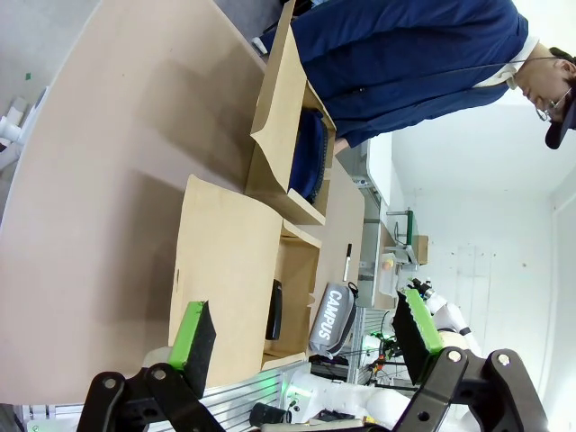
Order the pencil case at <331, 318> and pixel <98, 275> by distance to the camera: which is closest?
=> Pretty sure it's pixel <98, 275>.
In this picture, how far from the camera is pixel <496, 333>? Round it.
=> Estimated at 282 centimetres.
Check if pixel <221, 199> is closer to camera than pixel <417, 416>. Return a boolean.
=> False
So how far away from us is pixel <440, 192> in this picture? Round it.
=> Roughly 356 centimetres.
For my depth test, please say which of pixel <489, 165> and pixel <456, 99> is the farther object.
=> Pixel <489, 165> is more distant.
